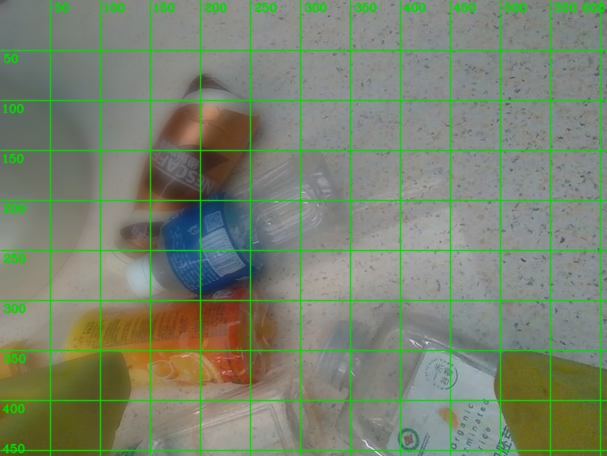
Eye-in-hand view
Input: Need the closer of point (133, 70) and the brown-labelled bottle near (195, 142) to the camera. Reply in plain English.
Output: The brown-labelled bottle near (195, 142) is closer.
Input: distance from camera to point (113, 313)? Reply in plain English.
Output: Close to 25.5 cm.
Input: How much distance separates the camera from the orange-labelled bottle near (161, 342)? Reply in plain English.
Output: Close to 22.7 cm.
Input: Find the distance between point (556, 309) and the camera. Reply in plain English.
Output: Roughly 23.8 cm.
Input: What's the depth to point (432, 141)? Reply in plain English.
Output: Its depth is about 28.0 cm.
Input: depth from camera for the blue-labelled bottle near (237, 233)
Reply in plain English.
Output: Maybe 23.4 cm.
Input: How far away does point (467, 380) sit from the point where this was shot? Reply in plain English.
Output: Somewhere near 19.5 cm.
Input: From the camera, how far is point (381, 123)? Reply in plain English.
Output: Approximately 29.2 cm.
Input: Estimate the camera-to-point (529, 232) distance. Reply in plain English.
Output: That's 25.2 cm.
